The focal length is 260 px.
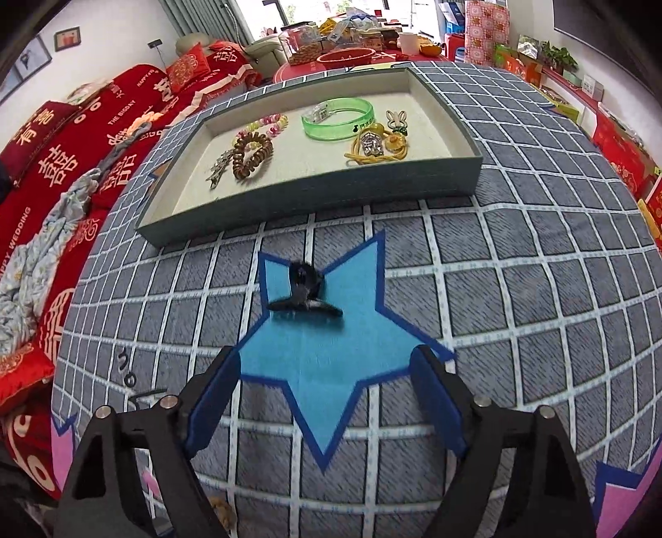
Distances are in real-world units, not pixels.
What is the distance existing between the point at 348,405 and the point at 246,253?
123 mm

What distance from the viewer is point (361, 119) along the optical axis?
0.197m

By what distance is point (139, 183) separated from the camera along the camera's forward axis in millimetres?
332

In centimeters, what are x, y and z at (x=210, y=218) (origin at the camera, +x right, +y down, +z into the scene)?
(-8.7, -5.0, 17.8)

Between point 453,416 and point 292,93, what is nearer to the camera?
point 453,416

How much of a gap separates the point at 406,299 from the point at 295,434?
0.093m

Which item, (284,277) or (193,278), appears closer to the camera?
(284,277)

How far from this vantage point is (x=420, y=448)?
9.7 centimetres

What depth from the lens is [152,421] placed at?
58mm

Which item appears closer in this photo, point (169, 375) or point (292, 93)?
point (169, 375)

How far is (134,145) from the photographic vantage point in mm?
821

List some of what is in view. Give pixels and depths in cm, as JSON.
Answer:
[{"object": "tabletop", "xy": [517, 248], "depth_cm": 12.6}, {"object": "shallow grey-green rectangular tray", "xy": [314, 195], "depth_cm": 16.0}]

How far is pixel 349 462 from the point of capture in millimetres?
102

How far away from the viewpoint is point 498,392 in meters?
0.097

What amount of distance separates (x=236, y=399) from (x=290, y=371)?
0.125 ft

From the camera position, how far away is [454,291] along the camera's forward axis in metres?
0.128

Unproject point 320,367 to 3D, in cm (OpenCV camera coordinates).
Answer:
(-0.2, 4.4, 12.9)
